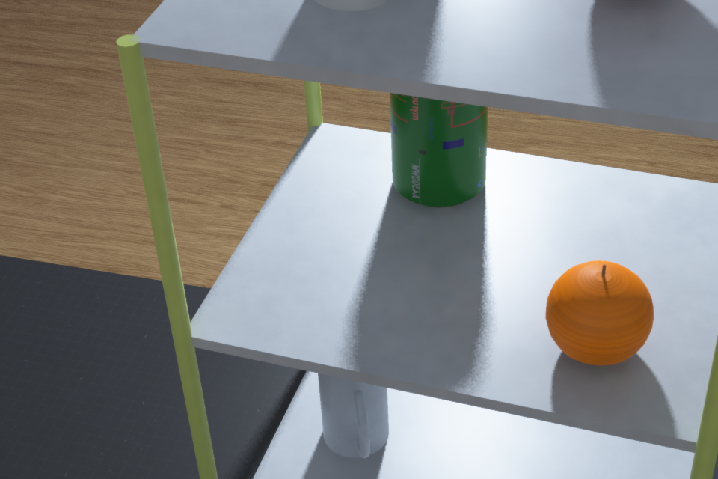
From this vantage point, how far off is the spot at pixel (541, 8)? (Unit: mm)

826 millimetres

Can you tell how far the spot at pixel (528, 116) is from the camera? (Unit: mm)

2939 millimetres

I'd like the distance from the camera to the spot at pixel (29, 272). (Unit: mm)

1484 millimetres

How far is the spot at pixel (205, 423) from me, looking through this camera? (Unit: mm)

1047 millimetres

What depth does the camera see the spot at pixel (25, 85) at? (Unit: mm)

3141 millimetres

how far away is the spot at pixel (618, 333) from the spot at pixel (593, 345)
(Unit: mm)

20 millimetres

Find the depth of the spot at pixel (593, 345). (Unit: mm)

901 millimetres

Depth reading at the spot at pixel (618, 333)? (Unit: mm)

895 millimetres

